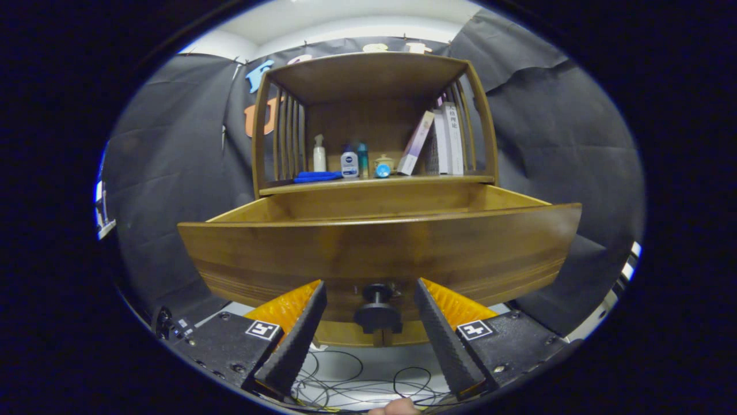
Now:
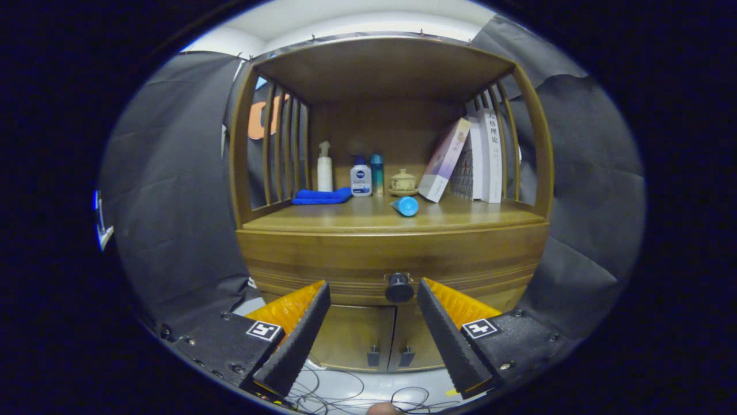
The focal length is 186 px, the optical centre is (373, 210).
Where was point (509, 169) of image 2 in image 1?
[468, 147]
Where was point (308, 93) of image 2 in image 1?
[306, 96]
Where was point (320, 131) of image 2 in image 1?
[315, 126]
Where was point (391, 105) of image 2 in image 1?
[373, 104]
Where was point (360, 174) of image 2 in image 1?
[349, 159]
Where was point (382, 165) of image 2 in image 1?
[366, 152]
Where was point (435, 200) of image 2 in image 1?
[408, 173]
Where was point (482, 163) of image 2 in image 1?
[445, 145]
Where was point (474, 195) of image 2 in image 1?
[441, 170]
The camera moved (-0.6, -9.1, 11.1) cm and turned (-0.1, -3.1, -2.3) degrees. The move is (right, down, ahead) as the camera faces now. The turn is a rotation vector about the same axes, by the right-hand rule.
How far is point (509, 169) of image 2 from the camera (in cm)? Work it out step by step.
In image 1: (468, 147)
Lens distortion: too large to triangulate
Depth ≈ 33.6 cm
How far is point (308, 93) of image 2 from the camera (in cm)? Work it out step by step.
In image 1: (306, 96)
Lens distortion: too large to triangulate
Depth ≈ 41.0 cm
